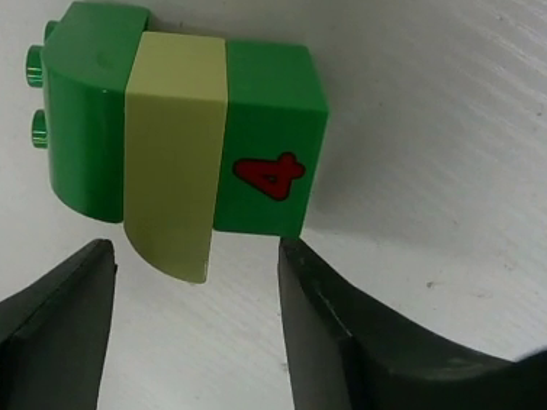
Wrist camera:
Robot gripper question: is the green block @ (279, 112) within 2.9 centimetres of the fingertips in a straight line? Return a boolean.
=> false
Getting the green block @ (279, 112) to the pale yellow-green lego @ (176, 90) means moving it which way on screen, right or left?
=> left
